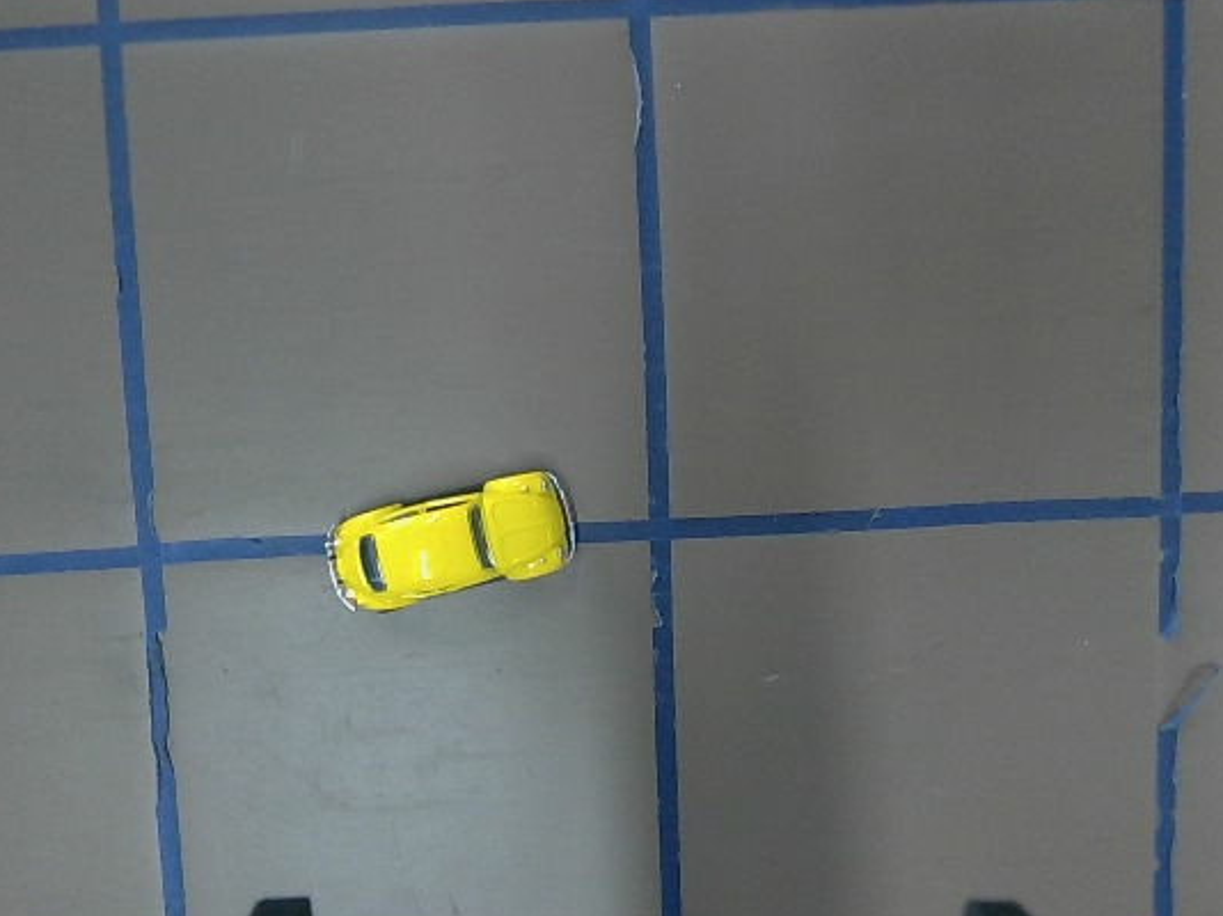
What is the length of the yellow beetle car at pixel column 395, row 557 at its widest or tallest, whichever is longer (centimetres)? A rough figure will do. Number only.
11

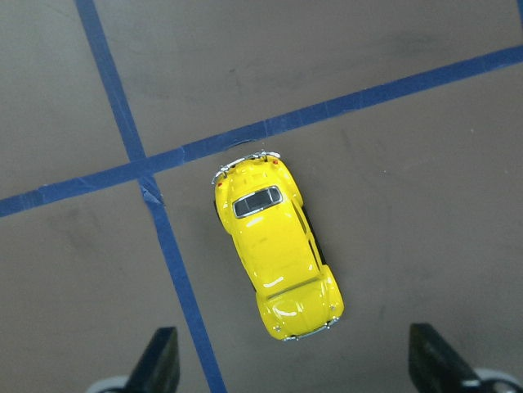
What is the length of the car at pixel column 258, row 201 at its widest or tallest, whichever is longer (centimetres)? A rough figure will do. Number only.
11

